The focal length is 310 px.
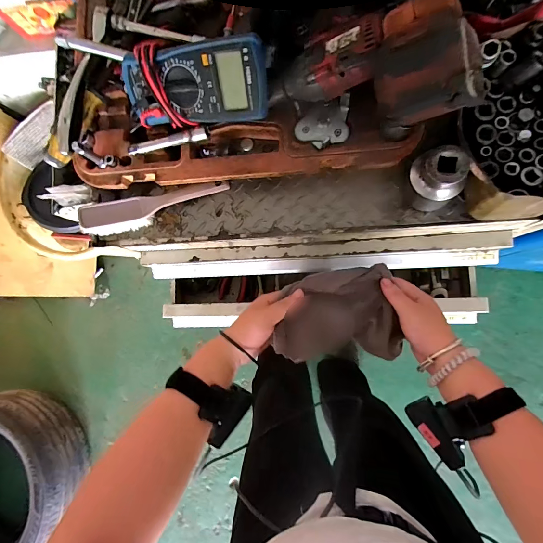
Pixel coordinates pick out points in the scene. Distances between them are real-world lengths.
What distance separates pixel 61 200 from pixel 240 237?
0.310 meters

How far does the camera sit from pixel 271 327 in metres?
0.349

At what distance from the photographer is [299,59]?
383 mm

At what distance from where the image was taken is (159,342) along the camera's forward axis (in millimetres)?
1516

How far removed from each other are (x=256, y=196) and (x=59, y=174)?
38.2cm

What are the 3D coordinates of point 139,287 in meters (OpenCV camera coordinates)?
(-0.621, 0.074, 1.469)

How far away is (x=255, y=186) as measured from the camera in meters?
0.481

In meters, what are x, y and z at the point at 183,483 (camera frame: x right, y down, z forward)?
(-0.082, 0.199, 0.293)

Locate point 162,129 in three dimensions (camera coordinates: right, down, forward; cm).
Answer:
(-16.0, -21.0, 46.2)

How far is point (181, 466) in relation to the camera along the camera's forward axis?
29.2 cm

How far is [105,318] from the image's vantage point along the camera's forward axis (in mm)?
1453

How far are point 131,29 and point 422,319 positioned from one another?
1.794 feet

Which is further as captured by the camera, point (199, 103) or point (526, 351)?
point (526, 351)

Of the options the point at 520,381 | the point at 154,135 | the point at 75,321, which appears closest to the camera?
the point at 154,135

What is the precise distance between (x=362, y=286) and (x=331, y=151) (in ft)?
0.619

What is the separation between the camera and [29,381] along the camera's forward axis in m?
1.381

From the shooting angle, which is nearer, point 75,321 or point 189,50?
point 189,50

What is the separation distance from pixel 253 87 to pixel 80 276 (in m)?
1.143

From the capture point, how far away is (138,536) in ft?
0.836

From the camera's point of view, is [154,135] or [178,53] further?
[154,135]

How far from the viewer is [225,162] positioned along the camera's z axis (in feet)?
1.439

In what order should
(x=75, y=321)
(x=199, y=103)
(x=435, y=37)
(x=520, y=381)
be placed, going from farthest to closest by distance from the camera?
(x=75, y=321) > (x=520, y=381) > (x=199, y=103) > (x=435, y=37)

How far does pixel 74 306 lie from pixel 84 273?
0.927 ft
